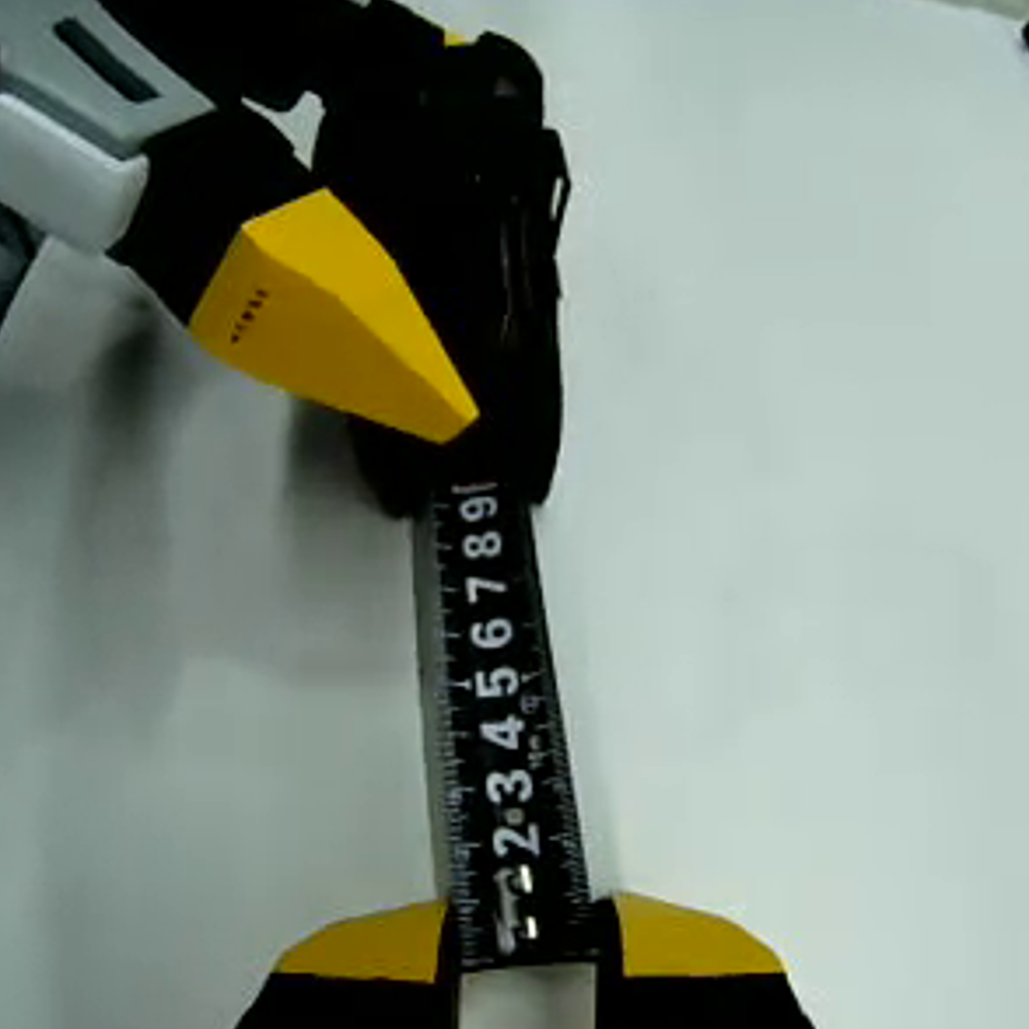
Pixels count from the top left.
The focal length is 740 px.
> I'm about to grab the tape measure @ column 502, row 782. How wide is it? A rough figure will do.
roughly 2 centimetres
